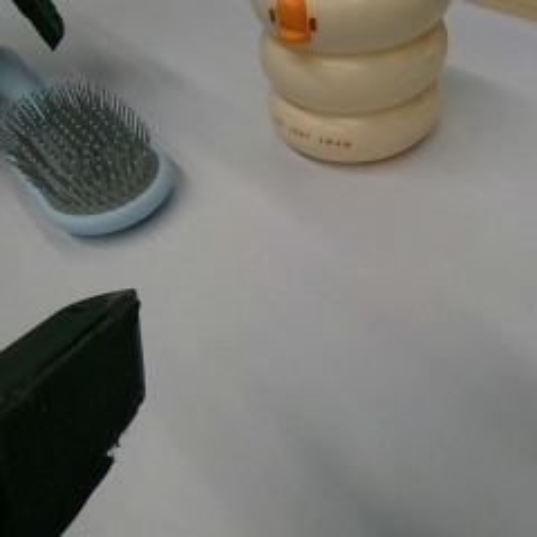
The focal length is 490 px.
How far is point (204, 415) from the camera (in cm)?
19.1
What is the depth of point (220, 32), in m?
0.41
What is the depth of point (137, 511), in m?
0.17
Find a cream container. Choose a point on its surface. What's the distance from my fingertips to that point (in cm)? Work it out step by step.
Where the fingertips would meet: pixel (368, 296), depth ≈ 11.2 cm
Cream container: pixel (352, 52), depth ≈ 22.6 cm
Forward = object depth - fingertip depth = 22.6 - 11.2 = 11.4 cm
Right of the fingertips ≈ 0.1 cm
Down from the fingertips ≈ -10.7 cm
Total distance = √(forward² + right² + down²) = √(11.4² + 0.1² + (-10.7)²) = 15.6 cm
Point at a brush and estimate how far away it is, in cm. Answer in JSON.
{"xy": [92, 168], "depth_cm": 24.7}
